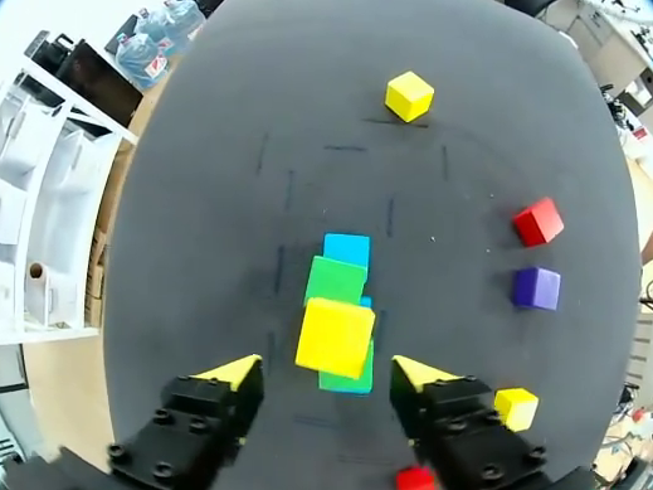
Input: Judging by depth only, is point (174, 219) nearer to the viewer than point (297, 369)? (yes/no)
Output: No
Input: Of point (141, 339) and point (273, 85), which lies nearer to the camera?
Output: Point (141, 339)
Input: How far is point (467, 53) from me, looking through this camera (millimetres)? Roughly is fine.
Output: 228 millimeters
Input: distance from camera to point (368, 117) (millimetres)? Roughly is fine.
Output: 223 millimeters
